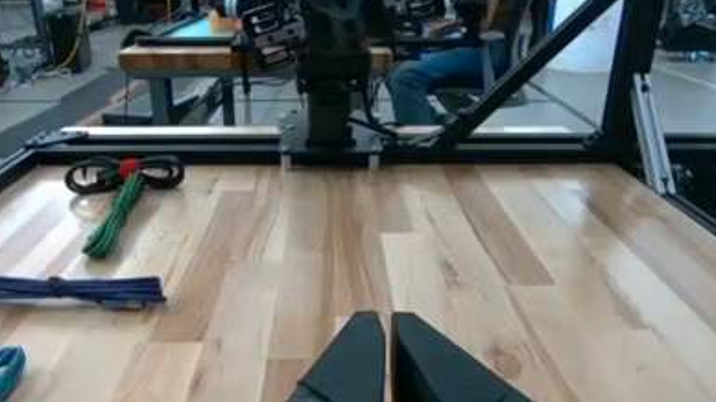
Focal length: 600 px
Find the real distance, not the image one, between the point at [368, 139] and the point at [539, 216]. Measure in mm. 244mm
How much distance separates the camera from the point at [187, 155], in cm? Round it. 74cm
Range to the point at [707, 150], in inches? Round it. 30in
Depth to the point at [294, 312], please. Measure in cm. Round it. 43cm
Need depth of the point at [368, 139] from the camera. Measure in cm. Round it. 75cm
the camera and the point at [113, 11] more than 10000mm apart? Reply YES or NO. NO
